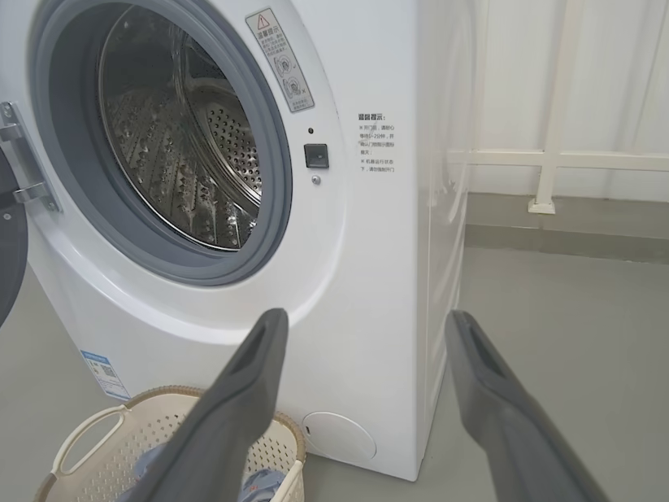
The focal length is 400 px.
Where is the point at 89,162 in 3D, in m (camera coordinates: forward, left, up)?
(0.534, 0.313, 0.112)

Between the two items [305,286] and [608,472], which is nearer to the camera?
[305,286]

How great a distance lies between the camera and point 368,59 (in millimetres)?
299

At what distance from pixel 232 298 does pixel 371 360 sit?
0.189 m

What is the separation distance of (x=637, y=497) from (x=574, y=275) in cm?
58.6

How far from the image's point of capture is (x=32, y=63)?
1.479ft

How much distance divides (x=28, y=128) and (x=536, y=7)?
1.094 metres

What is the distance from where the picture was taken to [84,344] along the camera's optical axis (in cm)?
66.2

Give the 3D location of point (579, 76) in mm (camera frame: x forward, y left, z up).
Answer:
(1040, -634, 453)

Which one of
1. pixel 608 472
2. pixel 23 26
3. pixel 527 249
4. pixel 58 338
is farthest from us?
pixel 527 249

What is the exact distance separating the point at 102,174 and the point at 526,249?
3.262 feet

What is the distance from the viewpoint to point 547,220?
1.093m

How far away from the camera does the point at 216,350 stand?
52.6 cm

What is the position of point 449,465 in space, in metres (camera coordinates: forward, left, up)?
(0.547, -0.167, -0.312)

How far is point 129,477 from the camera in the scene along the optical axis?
0.544 m

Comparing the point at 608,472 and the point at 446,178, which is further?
the point at 608,472

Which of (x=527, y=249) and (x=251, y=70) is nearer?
(x=251, y=70)

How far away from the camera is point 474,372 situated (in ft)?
0.263

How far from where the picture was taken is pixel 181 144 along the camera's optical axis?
80.4 centimetres

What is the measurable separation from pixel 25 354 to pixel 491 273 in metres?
1.120

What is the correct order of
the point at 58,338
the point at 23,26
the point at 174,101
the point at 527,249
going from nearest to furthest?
the point at 23,26 < the point at 174,101 < the point at 58,338 < the point at 527,249

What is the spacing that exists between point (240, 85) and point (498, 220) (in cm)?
93.5

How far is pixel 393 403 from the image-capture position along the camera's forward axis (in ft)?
1.480
